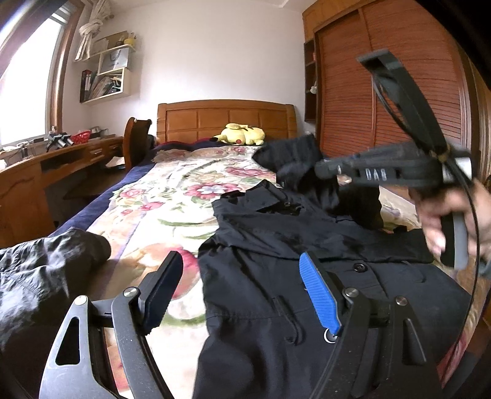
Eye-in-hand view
Query: What should the robot do to move the yellow plush toy seen at (242, 135) to where the wooden headboard seen at (224, 118) is? Give the distances along the camera's left/right, up/down and forward/back. [centimeters] Use signs: + is left and up and forward.
Result: (17.3, 22.9, 12.3)
Query: Image question: is the yellow plush toy up or down from the large black coat?
Result: up
Query: Seen from the camera, does the yellow plush toy appear farther or closer than the large black coat?
Result: farther
